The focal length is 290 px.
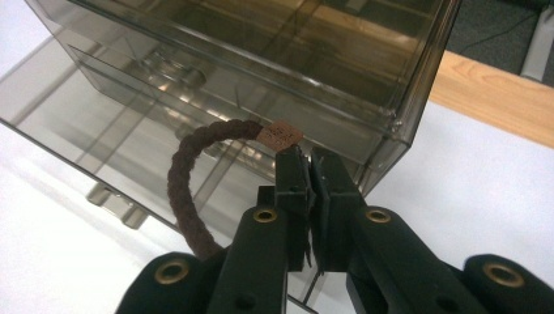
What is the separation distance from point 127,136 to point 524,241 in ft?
0.993

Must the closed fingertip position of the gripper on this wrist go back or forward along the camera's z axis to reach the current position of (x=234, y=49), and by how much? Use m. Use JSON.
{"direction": "forward", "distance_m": 0.018}

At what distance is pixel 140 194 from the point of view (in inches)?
8.13

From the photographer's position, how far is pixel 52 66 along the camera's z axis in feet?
0.670

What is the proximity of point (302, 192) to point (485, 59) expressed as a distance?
1588 millimetres

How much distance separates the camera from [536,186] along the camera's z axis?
21.3 centimetres

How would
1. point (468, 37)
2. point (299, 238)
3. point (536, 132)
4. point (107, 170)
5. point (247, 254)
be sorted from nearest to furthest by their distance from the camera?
1. point (247, 254)
2. point (299, 238)
3. point (107, 170)
4. point (536, 132)
5. point (468, 37)

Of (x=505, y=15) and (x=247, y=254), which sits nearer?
(x=247, y=254)

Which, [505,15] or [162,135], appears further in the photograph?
[505,15]

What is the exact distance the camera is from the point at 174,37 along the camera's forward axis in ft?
0.435

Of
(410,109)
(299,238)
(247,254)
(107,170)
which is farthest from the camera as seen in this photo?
(107,170)

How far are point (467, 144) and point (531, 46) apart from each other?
1.554 meters

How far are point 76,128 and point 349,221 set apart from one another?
245 millimetres

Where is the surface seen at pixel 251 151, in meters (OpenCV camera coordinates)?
(-0.019, -0.004, 0.222)

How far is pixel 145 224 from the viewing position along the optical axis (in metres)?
0.196

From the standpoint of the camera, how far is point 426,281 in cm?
5.1

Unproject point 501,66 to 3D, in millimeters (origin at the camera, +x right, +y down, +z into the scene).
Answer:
(1001, -404, 1256)

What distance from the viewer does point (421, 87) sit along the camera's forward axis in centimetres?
12.1

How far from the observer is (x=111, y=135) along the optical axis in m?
0.229

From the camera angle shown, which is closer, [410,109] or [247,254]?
[247,254]

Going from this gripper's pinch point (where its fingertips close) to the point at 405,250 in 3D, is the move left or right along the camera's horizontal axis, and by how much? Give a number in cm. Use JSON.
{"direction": "right", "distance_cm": 1.8}

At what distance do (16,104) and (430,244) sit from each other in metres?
0.340

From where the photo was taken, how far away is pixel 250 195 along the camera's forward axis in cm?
20.6

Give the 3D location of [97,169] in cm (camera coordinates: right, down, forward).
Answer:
(-13.7, 1.0, 21.5)

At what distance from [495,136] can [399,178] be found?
9.7cm

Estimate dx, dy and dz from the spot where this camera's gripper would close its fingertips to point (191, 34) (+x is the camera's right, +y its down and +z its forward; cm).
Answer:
(-4.9, -6.4, 2.2)

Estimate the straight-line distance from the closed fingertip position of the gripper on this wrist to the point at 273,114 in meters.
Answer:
0.033
